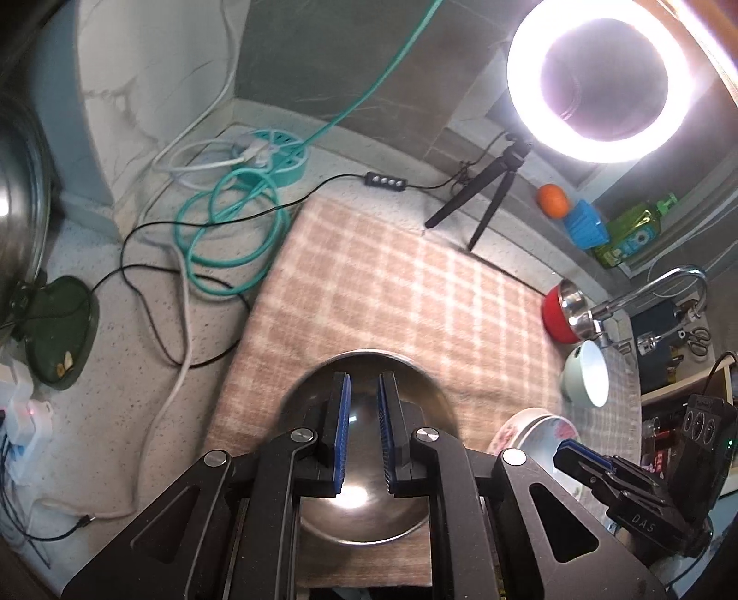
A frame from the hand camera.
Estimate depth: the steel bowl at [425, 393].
~21.3 cm
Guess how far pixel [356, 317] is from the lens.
~28.8 cm
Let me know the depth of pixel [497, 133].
~44.3 cm
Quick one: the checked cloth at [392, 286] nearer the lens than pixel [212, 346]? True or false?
false
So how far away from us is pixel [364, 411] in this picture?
~22.5 cm
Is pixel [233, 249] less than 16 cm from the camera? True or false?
false
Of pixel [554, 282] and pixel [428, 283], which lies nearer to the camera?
pixel [428, 283]
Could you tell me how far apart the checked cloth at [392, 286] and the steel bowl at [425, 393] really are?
~14.0 cm
